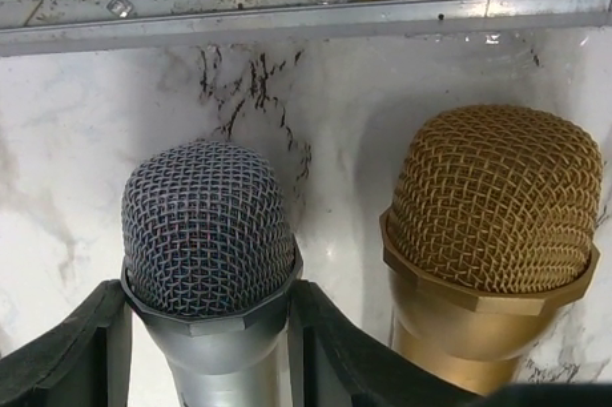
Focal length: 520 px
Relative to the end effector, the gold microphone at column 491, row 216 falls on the right.
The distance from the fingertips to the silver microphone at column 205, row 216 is 3.7 cm.
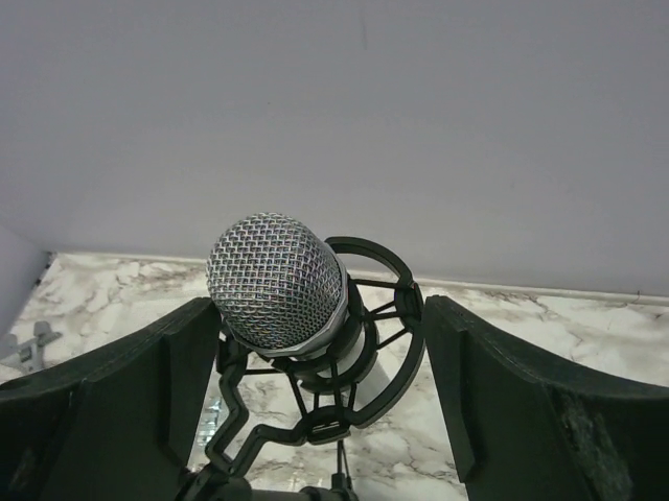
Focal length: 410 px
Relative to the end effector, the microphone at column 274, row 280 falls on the left.
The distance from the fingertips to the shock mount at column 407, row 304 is 4.5 cm.
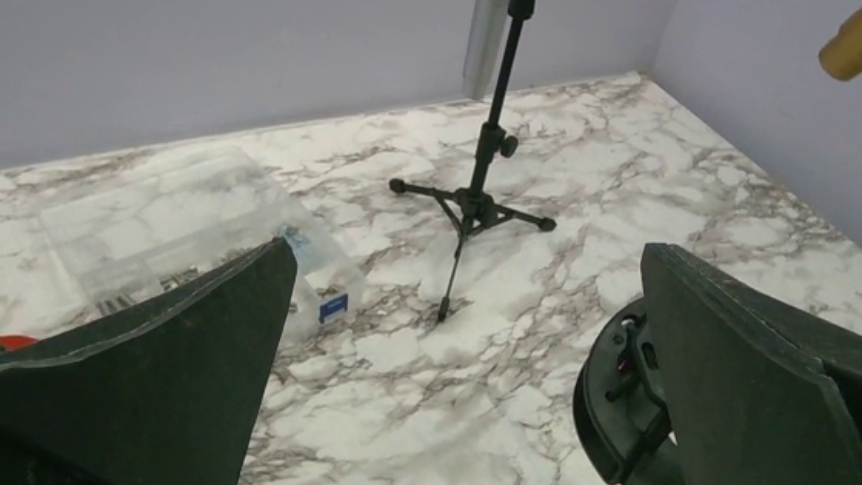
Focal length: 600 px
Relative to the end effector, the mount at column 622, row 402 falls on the right.
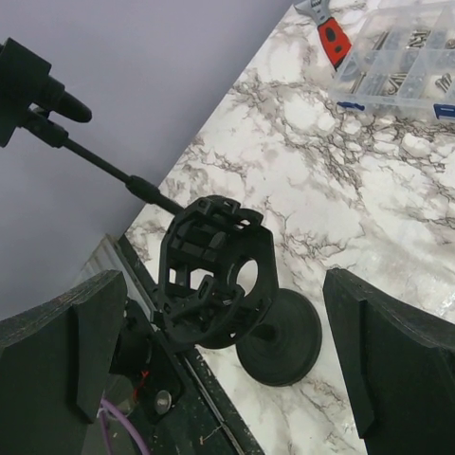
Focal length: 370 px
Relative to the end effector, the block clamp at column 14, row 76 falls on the left.
